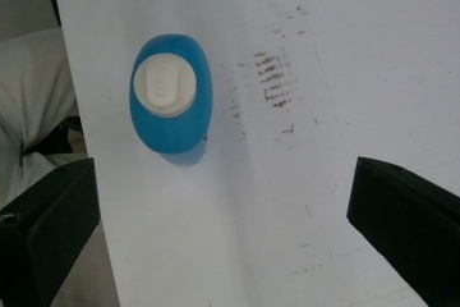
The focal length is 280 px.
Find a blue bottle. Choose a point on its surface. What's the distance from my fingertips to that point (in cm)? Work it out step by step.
Where the fingertips would meet: pixel (219, 169), depth ≈ 11.2 cm
Blue bottle: pixel (170, 79), depth ≈ 13.6 cm
Forward = object depth - fingertip depth = 13.6 - 11.2 = 2.4 cm
Right of the fingertips ≈ -2.2 cm
Down from the fingertips ≈ -4.2 cm
Total distance = sqrt(forward^2 + right^2 + down^2) = sqrt(2.4^2 + (-2.2)^2 + (-4.2)^2) = 5.3 cm
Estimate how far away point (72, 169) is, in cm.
8.5
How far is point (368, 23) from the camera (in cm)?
34.3
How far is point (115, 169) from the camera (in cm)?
33.1
